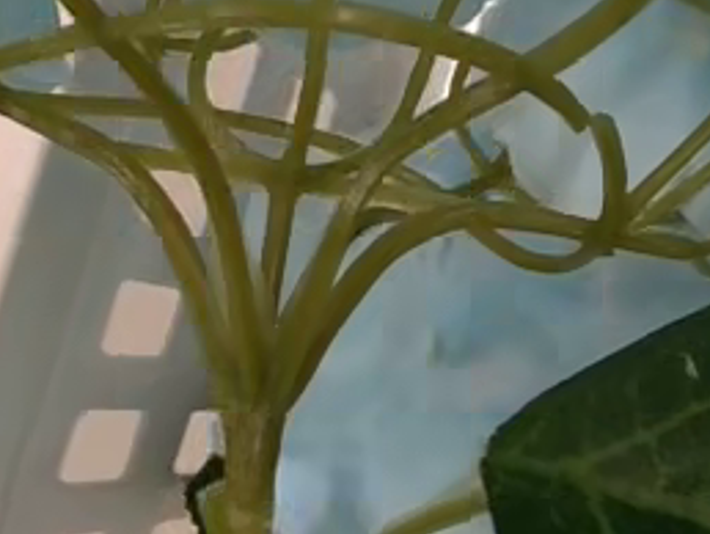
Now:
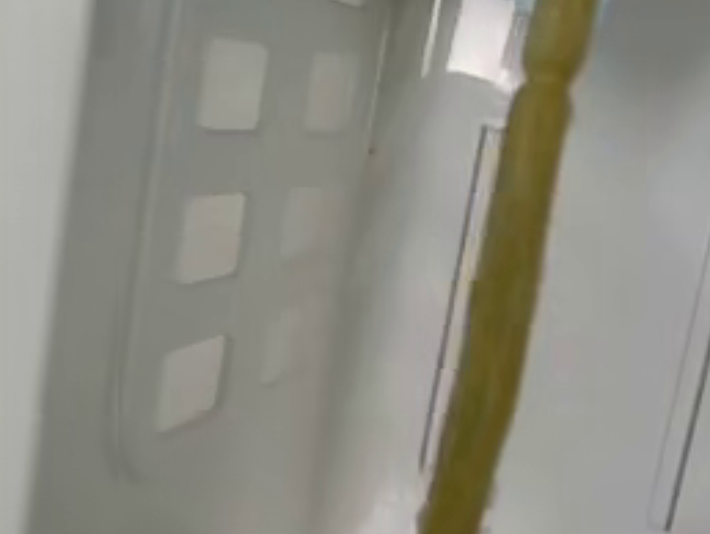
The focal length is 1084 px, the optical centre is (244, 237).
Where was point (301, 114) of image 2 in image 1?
out of view
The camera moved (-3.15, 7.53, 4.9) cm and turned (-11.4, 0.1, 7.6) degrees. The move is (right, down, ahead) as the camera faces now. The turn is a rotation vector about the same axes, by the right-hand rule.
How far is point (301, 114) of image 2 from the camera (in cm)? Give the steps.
Match in image 1: out of view, so can't triangulate
Estimated depth ≈ 19.8 cm
